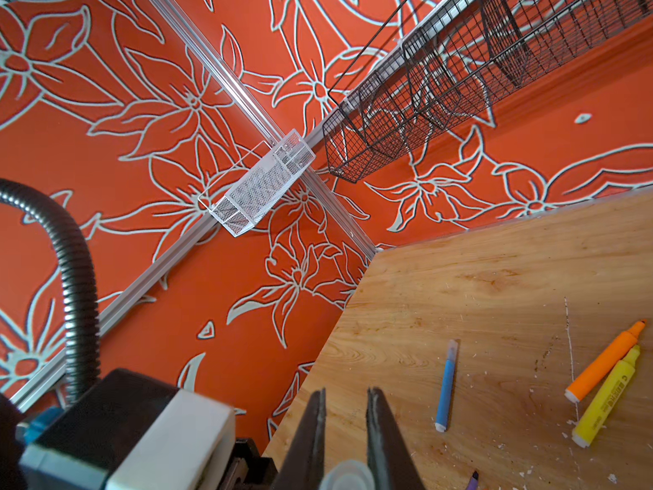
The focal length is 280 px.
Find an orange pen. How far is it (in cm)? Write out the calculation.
Location: (625, 341)
Opposite edges: (568, 399), (645, 321)
Span in pixels = √((645 - 568)² + (399 - 321)²) = 110 px
Actual span ≈ 12.2 cm
Distance = focal length × actual span / span in pixels = 280 × 12.2 / 110 = 31.1 cm
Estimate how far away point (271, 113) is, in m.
0.784
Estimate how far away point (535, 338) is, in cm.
40.1
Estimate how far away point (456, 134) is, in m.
0.574
